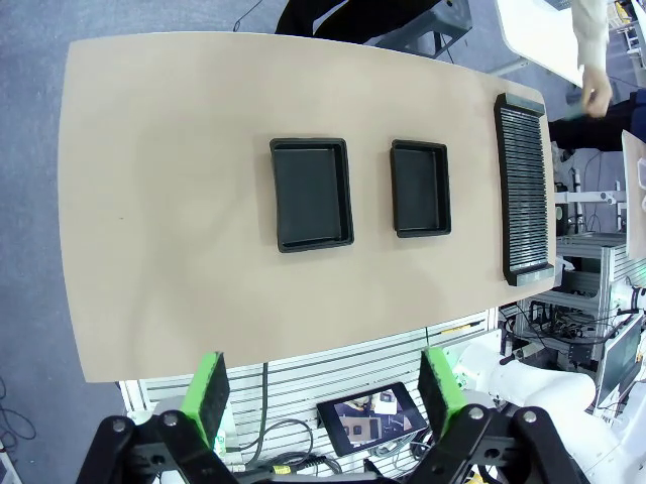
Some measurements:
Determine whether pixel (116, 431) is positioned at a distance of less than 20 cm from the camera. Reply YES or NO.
YES
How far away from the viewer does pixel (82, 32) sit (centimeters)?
110
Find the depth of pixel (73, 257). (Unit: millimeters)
490
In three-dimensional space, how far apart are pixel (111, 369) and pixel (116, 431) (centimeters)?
55
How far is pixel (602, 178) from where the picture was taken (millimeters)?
2567
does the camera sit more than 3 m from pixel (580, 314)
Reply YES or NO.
NO
